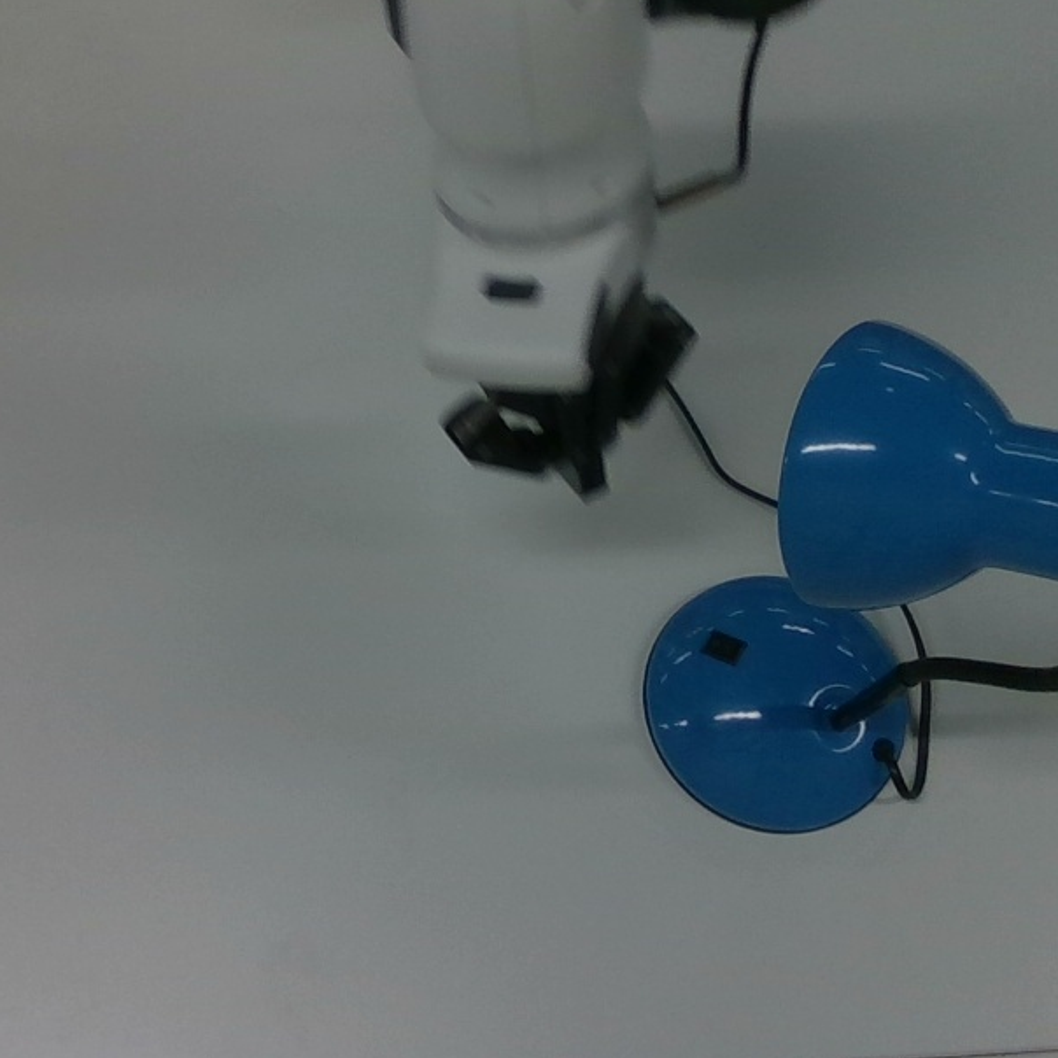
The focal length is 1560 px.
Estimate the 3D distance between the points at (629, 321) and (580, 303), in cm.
8.3
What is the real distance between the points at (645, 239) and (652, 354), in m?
0.118
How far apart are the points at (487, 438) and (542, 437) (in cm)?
4.9
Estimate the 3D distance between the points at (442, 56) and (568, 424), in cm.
23.3
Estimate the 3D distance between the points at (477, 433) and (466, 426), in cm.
0.6
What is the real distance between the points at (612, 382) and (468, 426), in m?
0.069
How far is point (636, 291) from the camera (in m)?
0.652
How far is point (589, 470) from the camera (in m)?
0.765
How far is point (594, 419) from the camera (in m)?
0.736
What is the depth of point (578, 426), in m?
0.723
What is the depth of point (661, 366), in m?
0.734
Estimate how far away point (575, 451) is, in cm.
74.5
